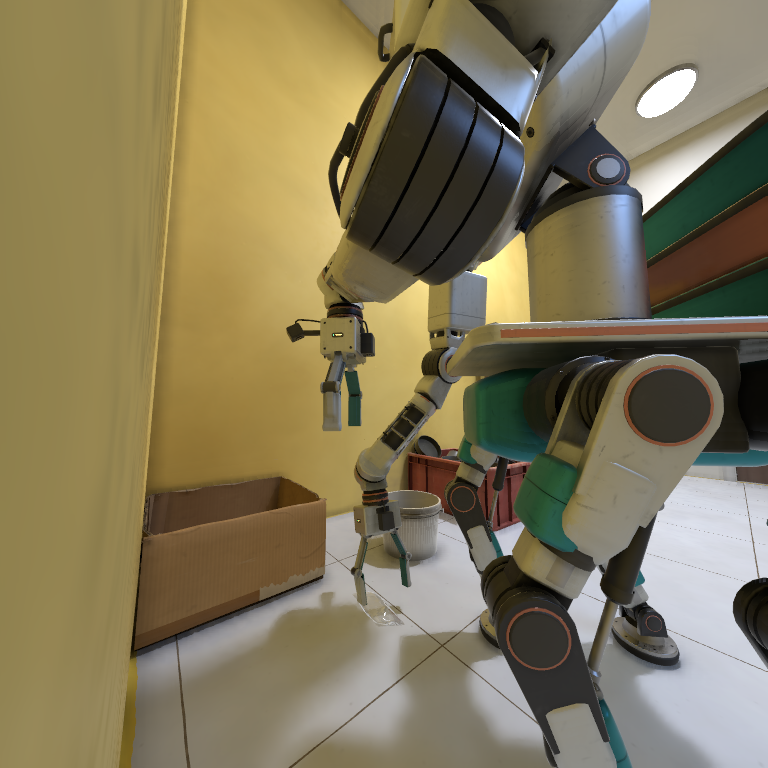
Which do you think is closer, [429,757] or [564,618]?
[564,618]

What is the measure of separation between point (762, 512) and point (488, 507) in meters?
1.345

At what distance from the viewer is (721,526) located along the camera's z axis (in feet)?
3.689

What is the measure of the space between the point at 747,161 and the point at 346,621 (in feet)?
3.320

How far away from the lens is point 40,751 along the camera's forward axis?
0.082ft

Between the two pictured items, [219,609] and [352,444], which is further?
[352,444]

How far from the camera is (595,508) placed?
228 mm

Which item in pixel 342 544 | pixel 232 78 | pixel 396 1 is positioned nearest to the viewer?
pixel 396 1

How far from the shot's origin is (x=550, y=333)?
1.052ft

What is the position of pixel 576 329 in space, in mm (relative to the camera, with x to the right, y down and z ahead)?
(218, -62, 318)

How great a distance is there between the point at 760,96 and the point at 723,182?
3006 millimetres

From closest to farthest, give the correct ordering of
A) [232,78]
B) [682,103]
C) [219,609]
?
[219,609]
[232,78]
[682,103]

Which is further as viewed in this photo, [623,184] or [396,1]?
[396,1]

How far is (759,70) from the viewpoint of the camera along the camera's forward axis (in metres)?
1.772

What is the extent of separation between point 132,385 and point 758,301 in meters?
0.633

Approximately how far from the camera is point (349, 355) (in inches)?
18.00

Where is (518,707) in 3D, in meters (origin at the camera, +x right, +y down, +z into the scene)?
(0.207, 0.497, 0.432)

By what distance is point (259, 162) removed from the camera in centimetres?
113.7

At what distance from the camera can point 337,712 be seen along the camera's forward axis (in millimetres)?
424

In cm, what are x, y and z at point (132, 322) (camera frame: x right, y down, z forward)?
(-6.4, -1.6, 7.2)

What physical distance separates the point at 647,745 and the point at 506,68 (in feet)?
2.506

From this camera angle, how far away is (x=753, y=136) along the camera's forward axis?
36.1 cm

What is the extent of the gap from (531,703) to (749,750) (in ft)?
1.478
